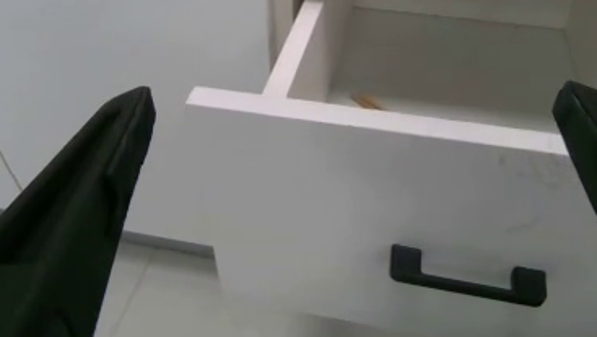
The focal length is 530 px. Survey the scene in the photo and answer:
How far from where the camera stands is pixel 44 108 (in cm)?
63.0

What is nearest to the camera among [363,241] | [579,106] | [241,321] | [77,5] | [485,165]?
[579,106]

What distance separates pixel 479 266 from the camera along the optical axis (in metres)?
0.35

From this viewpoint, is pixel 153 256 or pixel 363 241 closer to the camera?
pixel 363 241

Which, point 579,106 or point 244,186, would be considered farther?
point 244,186

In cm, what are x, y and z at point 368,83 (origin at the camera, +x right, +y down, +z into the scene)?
(8.2, -9.8, 60.5)

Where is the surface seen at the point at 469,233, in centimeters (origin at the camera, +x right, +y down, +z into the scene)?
(10.8, 4.1, 33.0)

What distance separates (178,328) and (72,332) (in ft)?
2.41

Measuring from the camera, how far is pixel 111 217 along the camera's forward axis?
10.6 cm

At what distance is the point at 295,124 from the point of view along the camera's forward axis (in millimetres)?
293

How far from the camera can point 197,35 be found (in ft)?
1.69

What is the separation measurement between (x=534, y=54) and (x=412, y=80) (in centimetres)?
17.2

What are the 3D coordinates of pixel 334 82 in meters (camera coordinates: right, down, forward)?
(0.042, -0.099, 0.602)

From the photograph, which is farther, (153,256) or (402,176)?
(153,256)

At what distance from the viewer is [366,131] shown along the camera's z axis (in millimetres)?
286

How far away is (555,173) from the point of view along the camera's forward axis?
0.28 meters

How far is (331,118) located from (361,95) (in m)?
0.31

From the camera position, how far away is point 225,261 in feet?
1.34

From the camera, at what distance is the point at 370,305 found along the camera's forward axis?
1.372ft

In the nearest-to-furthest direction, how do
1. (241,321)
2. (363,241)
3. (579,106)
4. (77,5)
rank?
(579,106) → (363,241) → (77,5) → (241,321)

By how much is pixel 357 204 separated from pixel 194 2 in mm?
273

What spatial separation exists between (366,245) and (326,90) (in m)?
0.24

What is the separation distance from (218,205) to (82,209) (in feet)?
0.89
